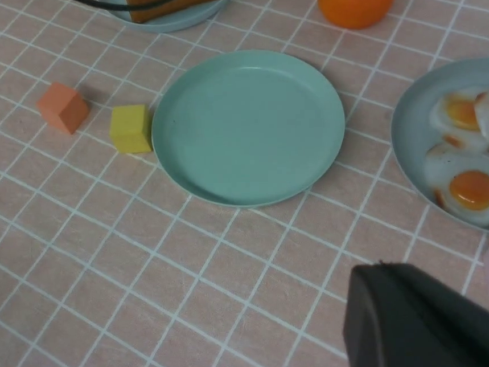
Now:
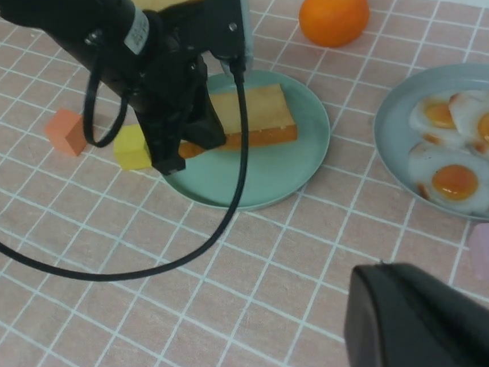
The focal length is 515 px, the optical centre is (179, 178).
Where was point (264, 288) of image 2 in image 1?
[262, 292]
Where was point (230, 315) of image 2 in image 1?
[225, 319]
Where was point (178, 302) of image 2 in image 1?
[171, 301]
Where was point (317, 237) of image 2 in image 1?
[322, 240]
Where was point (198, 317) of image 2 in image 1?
[192, 319]
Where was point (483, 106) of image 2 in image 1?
out of view
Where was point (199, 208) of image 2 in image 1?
[198, 201]
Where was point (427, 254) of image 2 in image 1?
[438, 267]
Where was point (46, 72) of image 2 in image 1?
[42, 38]
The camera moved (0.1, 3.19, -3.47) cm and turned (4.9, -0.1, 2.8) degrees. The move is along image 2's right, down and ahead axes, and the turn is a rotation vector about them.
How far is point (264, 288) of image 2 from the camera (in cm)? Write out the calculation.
Same point in image 1: (262, 292)
Lens distortion: small
Without the rotation = (262, 292) rotated by (-4.9, 0.1, -2.8) degrees = (272, 335)
Parallax in y = 335 - 288 = 47 px
Pixels from centre = 335 - 178 = 157 px
Depth = (focal length * move down - pixels from centre * move ahead) / parallax = (515 * 3.19 - 157 * (-3.47)) / 47 = (1642.85 - (-544.79)) / 47 = 2187.64 / 47 = 46.5 cm
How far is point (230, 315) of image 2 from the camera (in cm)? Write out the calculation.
Same point in image 1: (225, 319)
Lens distortion: small
Without the rotation = (225, 319) rotated by (-4.9, 0.1, -2.8) degrees = (235, 365)
Parallax in y = 365 - 315 = 50 px
Pixels from centre = 365 - 178 = 187 px
Depth = (focal length * move down - pixels from centre * move ahead) / parallax = (515 * 3.19 - 187 * (-3.47)) / 50 = (1642.85 - (-648.89)) / 50 = 2291.74 / 50 = 45.8 cm
